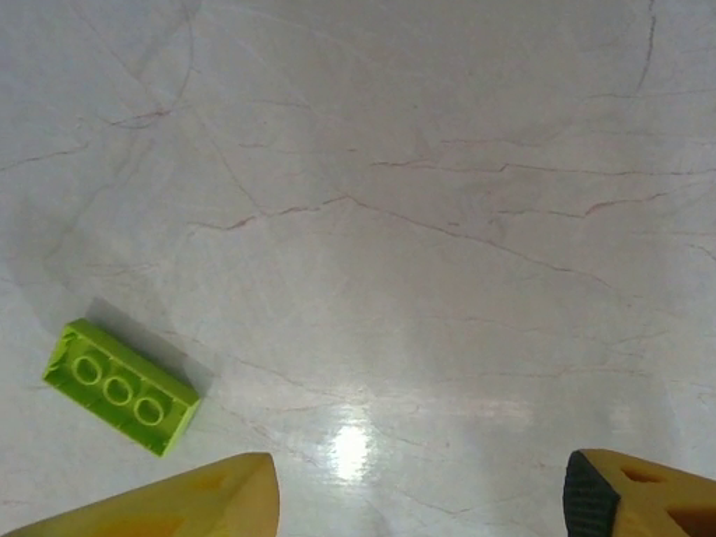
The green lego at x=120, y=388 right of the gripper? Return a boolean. false
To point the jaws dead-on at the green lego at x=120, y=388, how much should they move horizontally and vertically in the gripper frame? The gripper should go 13.1 cm left and 7.9 cm down.
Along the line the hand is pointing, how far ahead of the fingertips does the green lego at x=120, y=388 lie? Still 12.6 cm.
